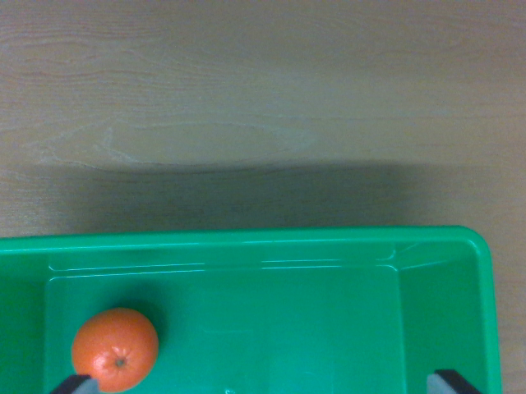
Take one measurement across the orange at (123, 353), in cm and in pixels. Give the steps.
Real size: about 6.9 cm
Opposite edges: (84, 324), (148, 372)
Size in the image = sqrt((148 - 84)^2 + (372 - 324)^2) = 80 px
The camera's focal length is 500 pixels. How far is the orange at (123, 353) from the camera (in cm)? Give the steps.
Distance from the camera = focal length * real size / size in the image = 500 * 6.9 / 80 = 43.1 cm
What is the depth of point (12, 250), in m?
0.359
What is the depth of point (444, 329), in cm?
43.1
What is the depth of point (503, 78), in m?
0.542
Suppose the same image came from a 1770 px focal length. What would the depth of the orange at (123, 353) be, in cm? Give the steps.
Distance from the camera = focal length * real size / size in the image = 1770 * 6.9 / 80 = 152.7 cm
